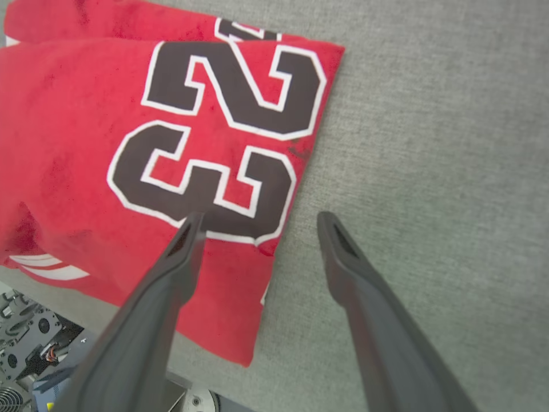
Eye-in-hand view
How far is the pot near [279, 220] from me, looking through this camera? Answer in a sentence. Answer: This image doesn't seem to have a pot in it.
The spot at [239, 19] to the spot at [486, 126], how far? Tell me briefly. Answer: ~123 millimetres
For this image, determine the depth of the shirt near [64, 142]. Tell me briefly. Answer: 129 millimetres, roughly.
